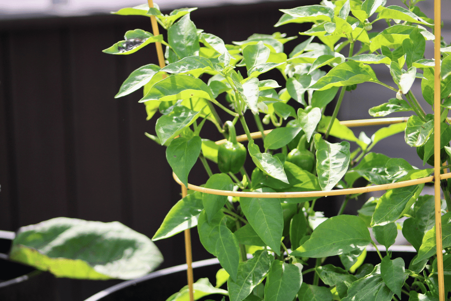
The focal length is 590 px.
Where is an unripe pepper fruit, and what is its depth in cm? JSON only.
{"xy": [231, 152], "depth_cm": 73.9}
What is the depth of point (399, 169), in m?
0.740
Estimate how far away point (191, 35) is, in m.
0.766
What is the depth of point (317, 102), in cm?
78.6
